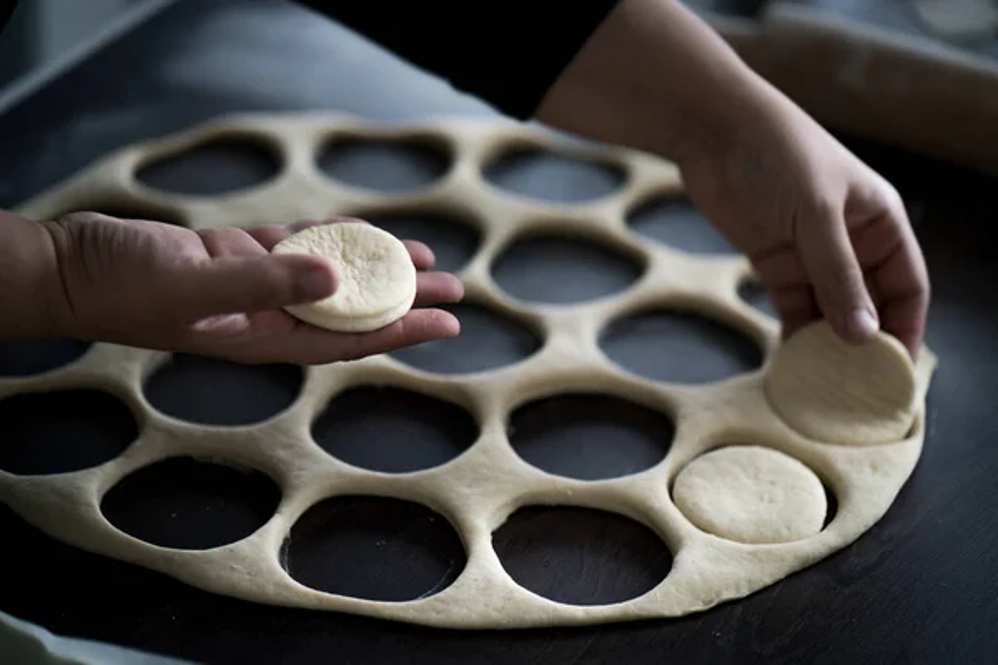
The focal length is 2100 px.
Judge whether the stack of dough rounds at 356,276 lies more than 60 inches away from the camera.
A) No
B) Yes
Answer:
A)
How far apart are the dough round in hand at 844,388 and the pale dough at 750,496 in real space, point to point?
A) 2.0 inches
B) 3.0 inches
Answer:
B)
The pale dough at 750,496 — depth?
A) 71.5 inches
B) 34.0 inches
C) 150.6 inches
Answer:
B)
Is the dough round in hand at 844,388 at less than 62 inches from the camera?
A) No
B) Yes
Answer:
B)
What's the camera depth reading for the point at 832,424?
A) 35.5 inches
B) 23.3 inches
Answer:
A)
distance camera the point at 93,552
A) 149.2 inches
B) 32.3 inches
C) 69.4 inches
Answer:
B)
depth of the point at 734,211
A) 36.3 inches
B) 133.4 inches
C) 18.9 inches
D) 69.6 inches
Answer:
A)
